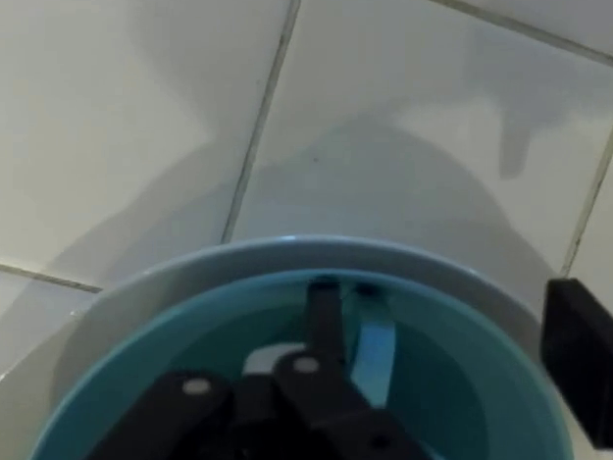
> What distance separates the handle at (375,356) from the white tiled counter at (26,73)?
Close to 0.121 m.
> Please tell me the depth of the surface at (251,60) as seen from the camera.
The camera is 0.208 m from the surface at (251,60).
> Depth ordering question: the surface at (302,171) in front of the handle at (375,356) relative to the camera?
no
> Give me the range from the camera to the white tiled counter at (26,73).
Looks like 0.198 m.
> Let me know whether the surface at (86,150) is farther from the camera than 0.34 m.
no
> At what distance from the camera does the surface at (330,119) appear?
The surface at (330,119) sits about 0.216 m away.
